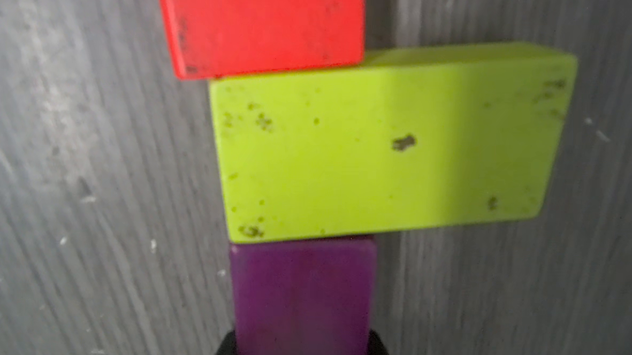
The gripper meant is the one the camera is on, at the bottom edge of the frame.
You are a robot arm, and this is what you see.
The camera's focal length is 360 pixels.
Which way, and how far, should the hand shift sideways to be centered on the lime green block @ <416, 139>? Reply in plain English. 0.02 meters right, roughly.
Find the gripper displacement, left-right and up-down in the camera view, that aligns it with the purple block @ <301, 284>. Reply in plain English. Shift 0.00 meters left and 0.03 meters up.
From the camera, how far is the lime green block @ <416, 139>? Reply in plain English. I'd estimate 0.06 meters.
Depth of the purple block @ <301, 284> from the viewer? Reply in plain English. It's 0.07 meters away.
